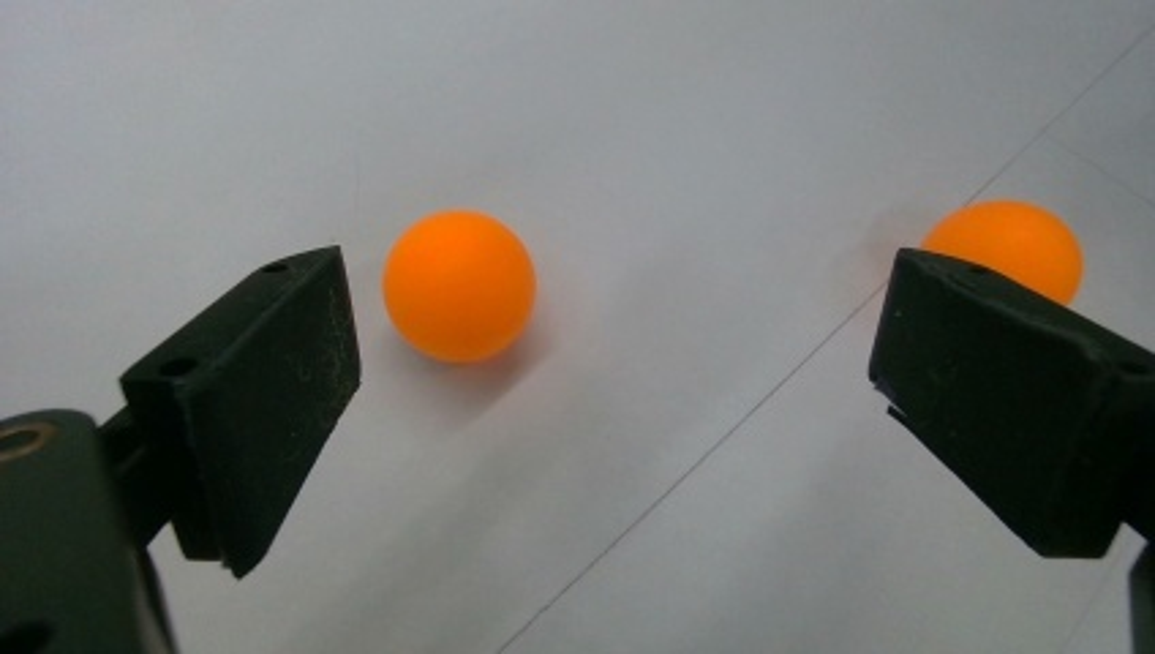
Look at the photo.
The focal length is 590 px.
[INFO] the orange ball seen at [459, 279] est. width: 3.9 cm
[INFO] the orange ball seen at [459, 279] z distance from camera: 14.5 cm
